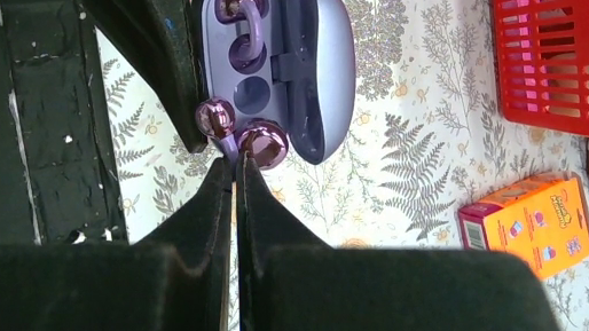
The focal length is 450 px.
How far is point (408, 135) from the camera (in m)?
0.517
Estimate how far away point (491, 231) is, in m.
0.504
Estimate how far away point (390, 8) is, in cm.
50.7
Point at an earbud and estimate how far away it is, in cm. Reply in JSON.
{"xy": [264, 140], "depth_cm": 14.8}
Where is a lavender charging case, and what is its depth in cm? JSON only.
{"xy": [299, 85], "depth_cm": 14.5}
